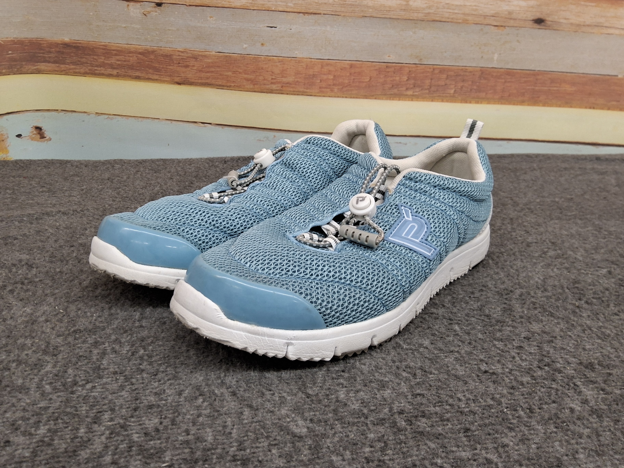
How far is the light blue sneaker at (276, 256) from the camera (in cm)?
29.6
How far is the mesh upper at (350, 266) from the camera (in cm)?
30.1
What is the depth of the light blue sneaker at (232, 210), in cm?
36.6
